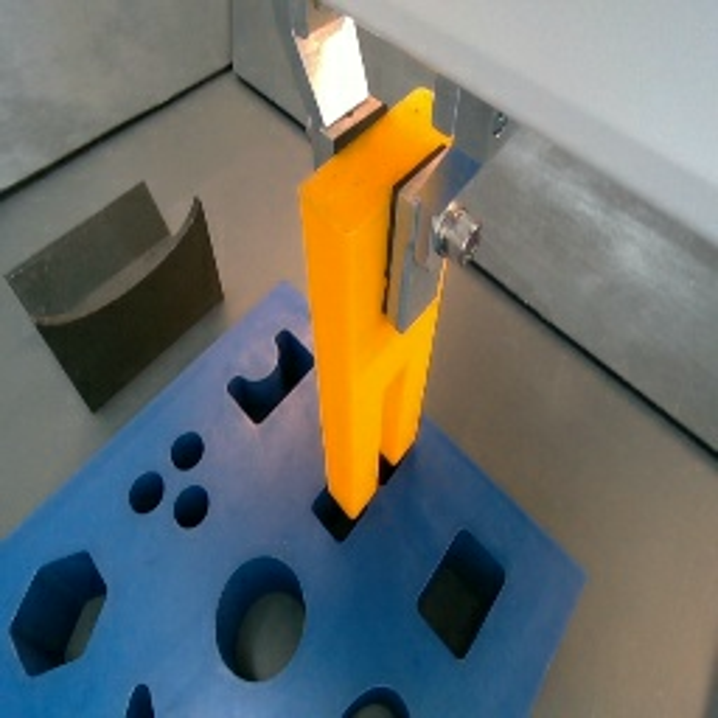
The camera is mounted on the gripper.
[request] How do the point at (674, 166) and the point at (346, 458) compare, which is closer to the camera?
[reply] The point at (674, 166).
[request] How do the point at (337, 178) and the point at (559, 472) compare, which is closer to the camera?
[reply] The point at (337, 178).
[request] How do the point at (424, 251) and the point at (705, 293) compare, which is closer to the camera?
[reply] The point at (424, 251).
